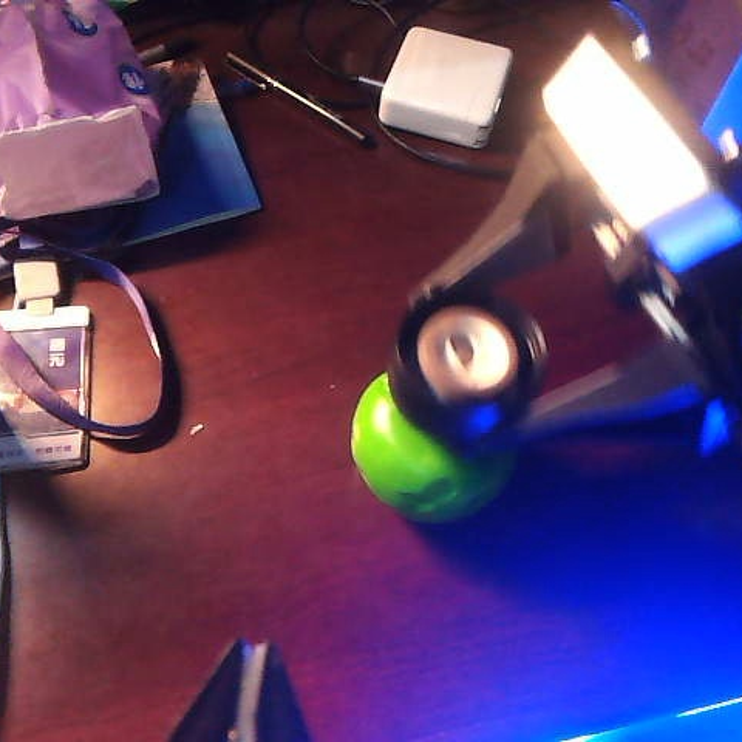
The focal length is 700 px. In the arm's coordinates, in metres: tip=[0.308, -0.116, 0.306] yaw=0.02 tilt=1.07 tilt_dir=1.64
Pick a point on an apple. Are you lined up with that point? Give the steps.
Apple: pixel (424, 459)
Spot straight below the gripper: below the picture
Error right in the picture: about 0.039 m
Error up in the picture: about 0.116 m
Picture right, in the arm's axes = (cos(yaw), sin(yaw)) = (cos(0.02), sin(0.02)) = (1.000, 0.020)
Picture up, in the arm's axes = (-sin(yaw), cos(yaw)) = (-0.020, 1.000)
Move = error right * picture right + error up * picture up = 0.039 * (1.000, 0.020) + 0.116 * (-0.020, 1.000) = (0.037, 0.117) m
New position = tip + move = (0.308, -0.116) + (0.037, 0.117) = (0.345, 0.001) m
Length of the move = sqrt(0.037^2 + 0.117^2) = 0.123 m
Lined up (within 0.02 m)? 0.123 >= 0.02, so no
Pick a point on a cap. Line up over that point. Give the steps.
Cap: pixel (467, 360)
Spot straight below the gripper: below the picture
Error right in the picture: about 0.056 m
Error up in the picture: about 0.139 m
Picture right, in the arm's axes = (cos(yaw), sin(yaw)) = (cos(0.02), sin(0.02)) = (1.000, 0.020)
Picture up, in the arm's axes = (-sin(yaw), cos(yaw)) = (-0.020, 1.000)
Move = error right * picture right + error up * picture up = 0.056 * (1.000, 0.020) + 0.139 * (-0.020, 1.000) = (0.053, 0.140) m
New position = tip + move = (0.308, -0.116) + (0.053, 0.140) = (0.361, 0.024) m
Length of the move = sqrt(0.053^2 + 0.140^2) = 0.150 m
Already lined up (within 0.02 m)? 0.150 >= 0.02, so no
